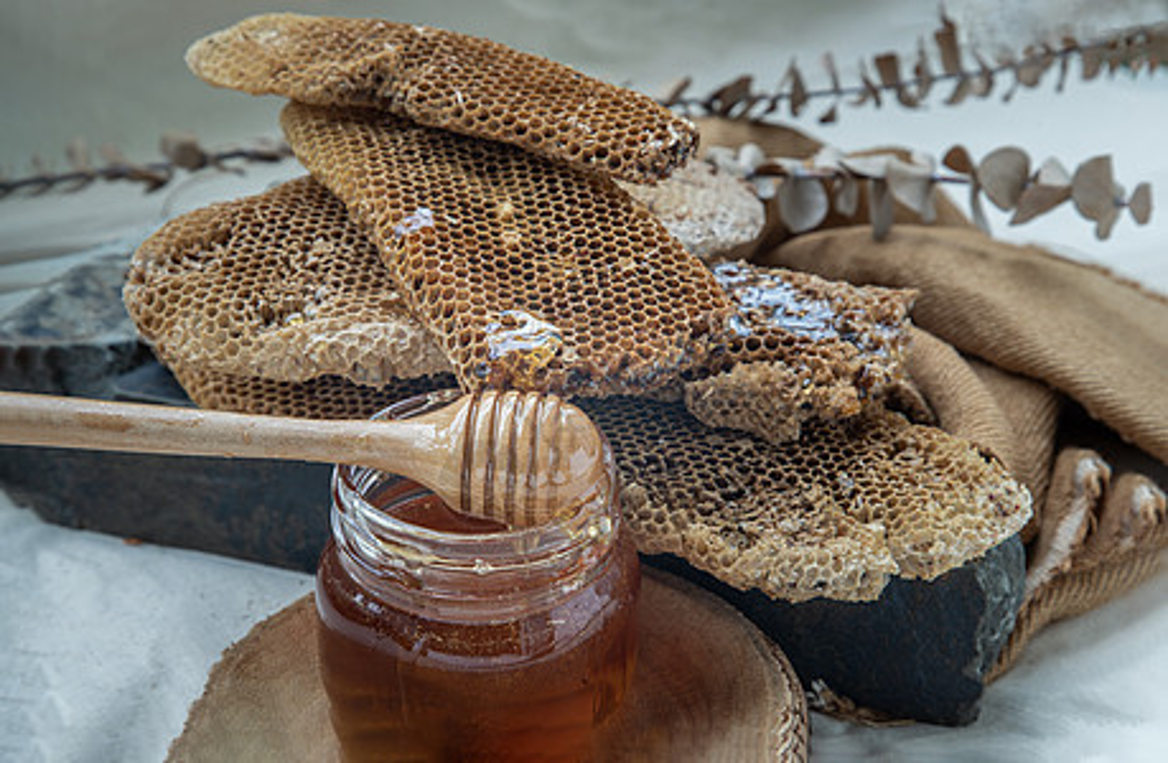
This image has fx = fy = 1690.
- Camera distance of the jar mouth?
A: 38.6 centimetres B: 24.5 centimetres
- A
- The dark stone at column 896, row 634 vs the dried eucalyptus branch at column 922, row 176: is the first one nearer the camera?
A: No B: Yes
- B
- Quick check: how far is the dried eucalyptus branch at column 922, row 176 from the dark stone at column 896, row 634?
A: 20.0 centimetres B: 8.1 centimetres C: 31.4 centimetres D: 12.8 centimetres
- A
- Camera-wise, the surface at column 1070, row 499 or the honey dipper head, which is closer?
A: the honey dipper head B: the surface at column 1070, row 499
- A
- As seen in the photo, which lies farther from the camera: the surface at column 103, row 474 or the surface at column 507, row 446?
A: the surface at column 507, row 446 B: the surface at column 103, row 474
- B
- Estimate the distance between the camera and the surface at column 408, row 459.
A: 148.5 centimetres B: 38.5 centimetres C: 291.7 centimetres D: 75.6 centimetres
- B
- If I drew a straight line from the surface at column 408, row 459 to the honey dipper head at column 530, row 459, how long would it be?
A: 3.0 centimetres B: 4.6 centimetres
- A
